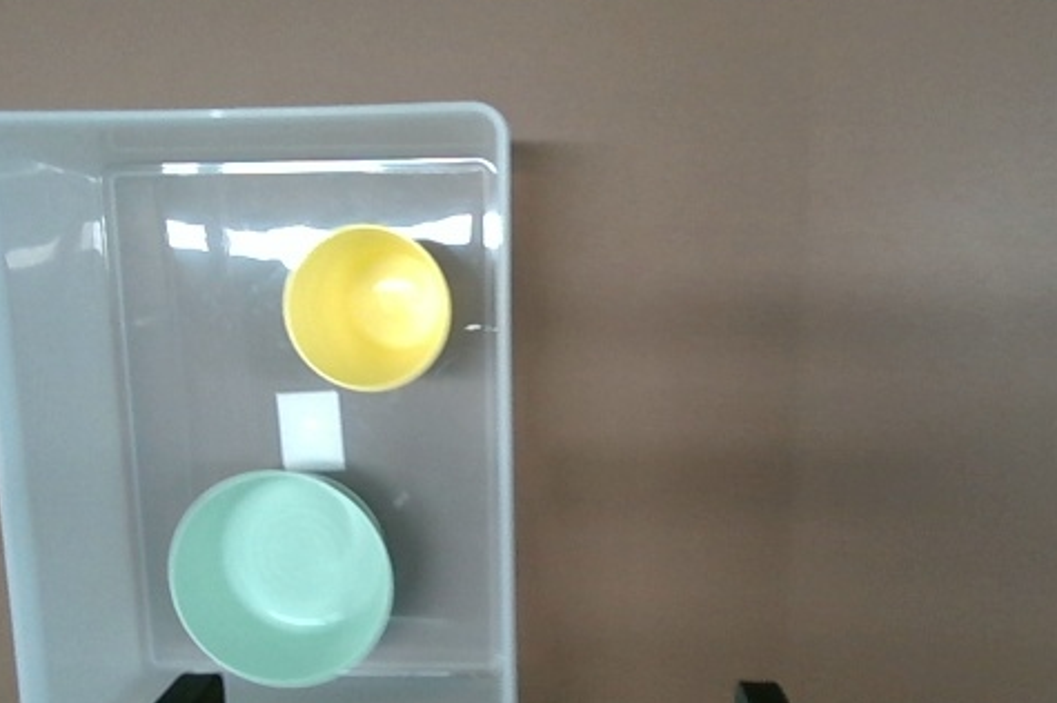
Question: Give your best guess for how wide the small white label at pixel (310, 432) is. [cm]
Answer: 3.6cm

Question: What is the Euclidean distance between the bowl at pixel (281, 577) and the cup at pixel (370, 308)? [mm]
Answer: 170mm

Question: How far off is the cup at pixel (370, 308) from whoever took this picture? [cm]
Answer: 47.3cm

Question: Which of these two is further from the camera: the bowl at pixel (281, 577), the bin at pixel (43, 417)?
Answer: the bowl

